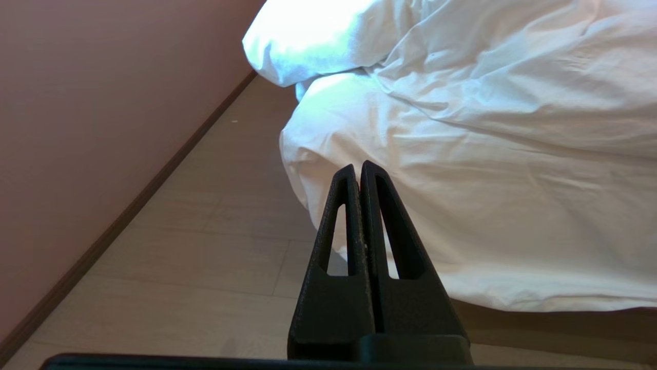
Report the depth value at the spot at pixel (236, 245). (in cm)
102.4
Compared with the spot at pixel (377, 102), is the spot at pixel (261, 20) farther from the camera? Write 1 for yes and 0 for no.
1
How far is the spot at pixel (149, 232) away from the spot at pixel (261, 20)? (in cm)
79.9
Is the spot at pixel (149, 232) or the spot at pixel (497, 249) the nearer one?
spot at pixel (497, 249)
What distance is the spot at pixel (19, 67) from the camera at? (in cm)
77.0
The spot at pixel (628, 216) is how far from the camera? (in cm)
42.4
